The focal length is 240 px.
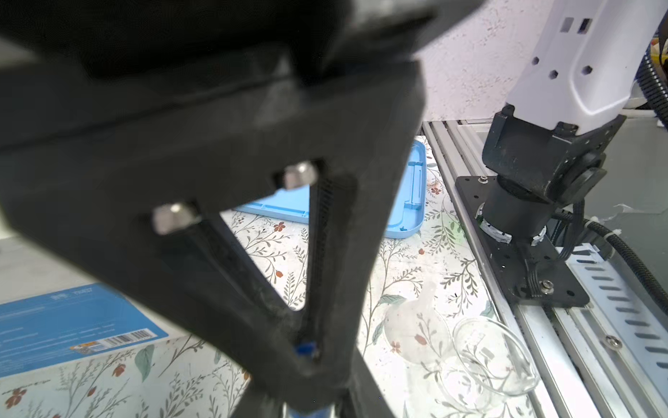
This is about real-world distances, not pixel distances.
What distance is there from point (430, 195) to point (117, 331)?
0.415m

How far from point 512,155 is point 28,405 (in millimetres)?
524

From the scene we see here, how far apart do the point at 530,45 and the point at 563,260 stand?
15.69 inches

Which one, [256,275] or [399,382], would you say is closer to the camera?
[256,275]

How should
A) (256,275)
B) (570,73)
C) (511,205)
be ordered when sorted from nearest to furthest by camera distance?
(256,275) < (570,73) < (511,205)

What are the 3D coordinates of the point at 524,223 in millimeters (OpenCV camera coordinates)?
(209, 15, 287)

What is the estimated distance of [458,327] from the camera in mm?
247

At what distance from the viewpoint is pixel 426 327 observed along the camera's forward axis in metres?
0.251

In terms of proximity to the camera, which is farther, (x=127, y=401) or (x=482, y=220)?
(x=482, y=220)

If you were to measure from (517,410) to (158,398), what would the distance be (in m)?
0.308

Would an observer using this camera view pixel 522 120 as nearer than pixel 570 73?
No

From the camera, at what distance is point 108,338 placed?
21.1 centimetres

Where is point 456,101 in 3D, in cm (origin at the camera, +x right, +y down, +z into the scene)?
(25.8, -21.5, 54.0)

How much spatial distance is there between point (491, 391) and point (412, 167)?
1.028 ft

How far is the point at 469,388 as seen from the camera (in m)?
0.215

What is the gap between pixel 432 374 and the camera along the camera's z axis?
0.222 m

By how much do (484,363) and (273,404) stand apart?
0.235 metres

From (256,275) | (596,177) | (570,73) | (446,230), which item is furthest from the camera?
(446,230)

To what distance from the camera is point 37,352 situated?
0.200 metres

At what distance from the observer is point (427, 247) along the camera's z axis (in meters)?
0.321

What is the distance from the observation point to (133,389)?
0.714 ft

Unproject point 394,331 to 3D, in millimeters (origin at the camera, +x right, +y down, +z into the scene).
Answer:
(59, 115, 249)

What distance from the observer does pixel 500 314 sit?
25.9cm
